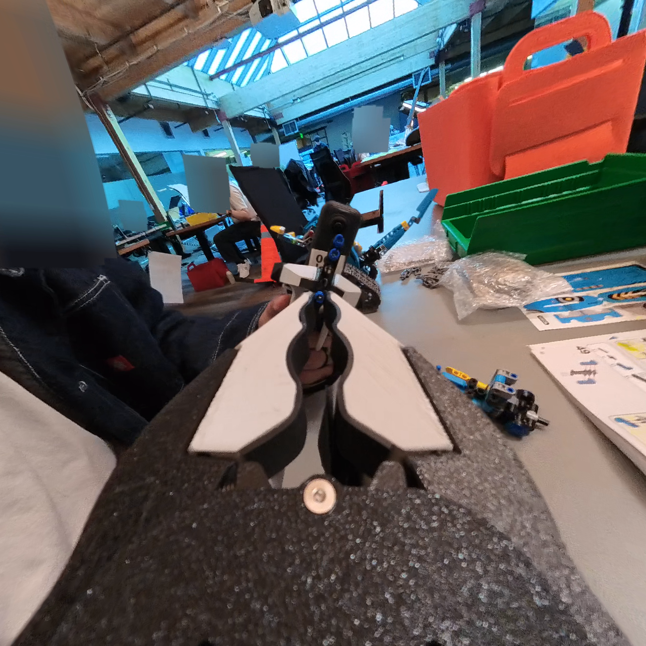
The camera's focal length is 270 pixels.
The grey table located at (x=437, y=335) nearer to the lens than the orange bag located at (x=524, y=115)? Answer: yes
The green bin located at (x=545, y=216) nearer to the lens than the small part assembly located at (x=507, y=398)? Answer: no
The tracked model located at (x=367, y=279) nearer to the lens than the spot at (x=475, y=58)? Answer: yes
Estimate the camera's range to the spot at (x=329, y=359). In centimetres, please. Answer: approximately 27.2 centimetres
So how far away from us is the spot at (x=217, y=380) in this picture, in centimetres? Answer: approximately 8.2 centimetres
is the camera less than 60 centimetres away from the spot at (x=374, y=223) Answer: no
